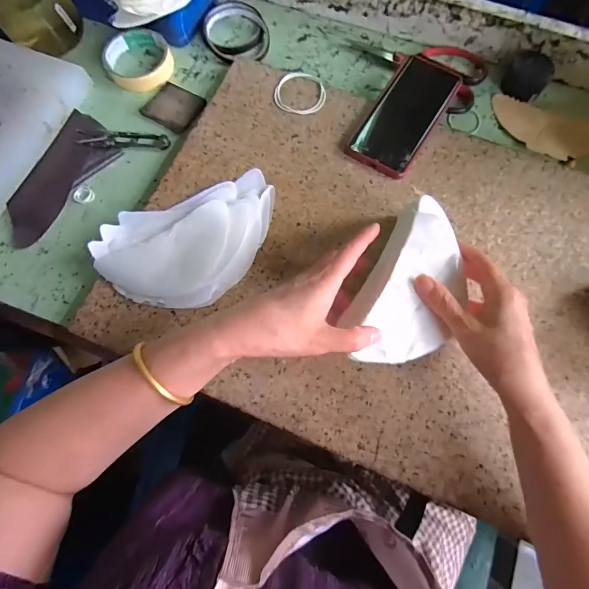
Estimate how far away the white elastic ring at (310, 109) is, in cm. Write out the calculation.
Edges: (273, 93), (326, 93)
Real span parallel to the image plane ≈ 6.6 cm
Apparent span = 326 − 273 = 53 px
Focal length ≈ 350 px
Depth = focal length × real span / apparent span = 350 × 6.6 / 53 = 43.6 cm
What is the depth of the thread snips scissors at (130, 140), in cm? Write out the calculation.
Edges: (78, 139), (171, 142)
Real span parallel to the image plane ≈ 11.6 cm
Apparent span = √((171 − 78)² + (142 − 139)²) = 93 px
Depth = focal length × real span / apparent span = 350 × 11.6 / 93 = 43.7 cm
